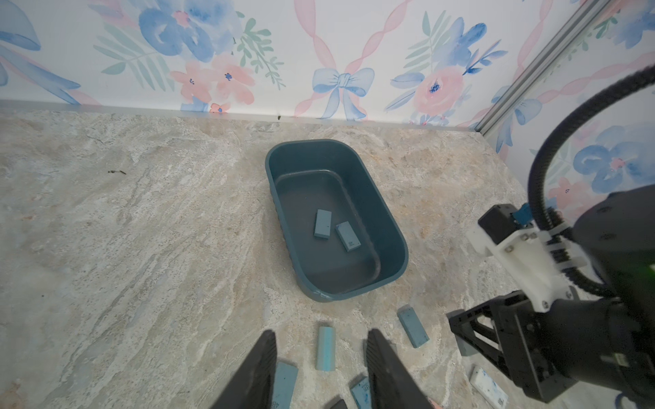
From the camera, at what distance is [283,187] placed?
399mm

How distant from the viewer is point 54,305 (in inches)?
9.77

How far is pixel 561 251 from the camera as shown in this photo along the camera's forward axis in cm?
18.8

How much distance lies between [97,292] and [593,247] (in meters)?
0.441

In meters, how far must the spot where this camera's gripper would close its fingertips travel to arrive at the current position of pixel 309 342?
0.223

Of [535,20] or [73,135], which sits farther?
[535,20]

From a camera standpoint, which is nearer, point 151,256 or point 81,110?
point 151,256

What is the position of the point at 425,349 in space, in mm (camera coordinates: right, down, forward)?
(144, 185, 320)

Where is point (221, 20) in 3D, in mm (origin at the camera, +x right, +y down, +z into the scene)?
(-165, -286, 375)

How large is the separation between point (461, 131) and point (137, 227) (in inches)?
32.37

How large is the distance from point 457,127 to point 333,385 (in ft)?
2.435

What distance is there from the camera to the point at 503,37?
1.718 feet

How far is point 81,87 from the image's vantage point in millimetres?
394

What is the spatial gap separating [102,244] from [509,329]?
0.447 m

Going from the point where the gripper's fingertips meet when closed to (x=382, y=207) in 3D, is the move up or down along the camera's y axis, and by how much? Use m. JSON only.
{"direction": "up", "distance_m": 0.051}

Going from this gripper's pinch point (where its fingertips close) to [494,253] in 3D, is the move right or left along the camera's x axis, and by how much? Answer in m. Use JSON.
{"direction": "right", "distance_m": 0.168}

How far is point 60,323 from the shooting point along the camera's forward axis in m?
0.241

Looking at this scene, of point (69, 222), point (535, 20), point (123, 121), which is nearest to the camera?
point (69, 222)

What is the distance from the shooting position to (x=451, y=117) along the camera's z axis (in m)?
0.682

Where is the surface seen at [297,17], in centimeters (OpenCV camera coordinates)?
(-4.3, -30.9, 39.7)

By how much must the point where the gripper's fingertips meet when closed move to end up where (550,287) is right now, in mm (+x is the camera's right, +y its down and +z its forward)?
(195, 13, 101)

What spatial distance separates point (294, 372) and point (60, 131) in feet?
1.582

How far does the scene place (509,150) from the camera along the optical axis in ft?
2.231

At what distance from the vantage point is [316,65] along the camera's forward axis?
46.9cm

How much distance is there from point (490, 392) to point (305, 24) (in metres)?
0.601

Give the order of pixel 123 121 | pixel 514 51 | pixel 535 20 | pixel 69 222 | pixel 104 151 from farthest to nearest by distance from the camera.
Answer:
pixel 514 51 → pixel 535 20 → pixel 123 121 → pixel 104 151 → pixel 69 222

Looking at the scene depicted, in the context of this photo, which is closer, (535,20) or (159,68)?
(159,68)
